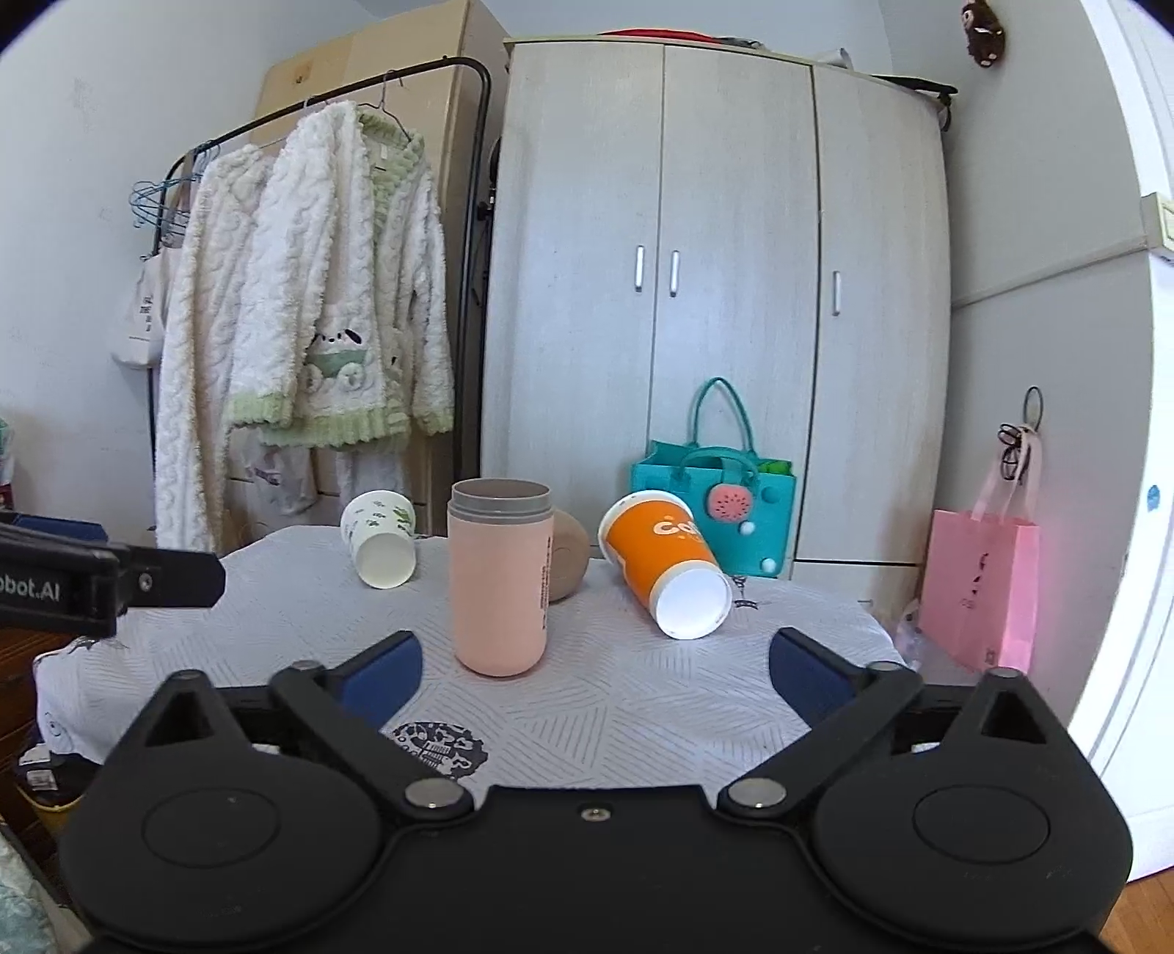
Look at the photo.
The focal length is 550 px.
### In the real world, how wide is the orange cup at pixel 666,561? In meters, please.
About 0.069 meters.

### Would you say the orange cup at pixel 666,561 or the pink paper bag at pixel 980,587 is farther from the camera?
The pink paper bag.

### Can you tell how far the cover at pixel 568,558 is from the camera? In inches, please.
Somewhere near 16.8 inches.

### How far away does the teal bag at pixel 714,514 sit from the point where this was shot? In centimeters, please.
Maybe 92.7 centimeters.

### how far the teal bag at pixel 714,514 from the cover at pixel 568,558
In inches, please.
Approximately 21.8 inches.

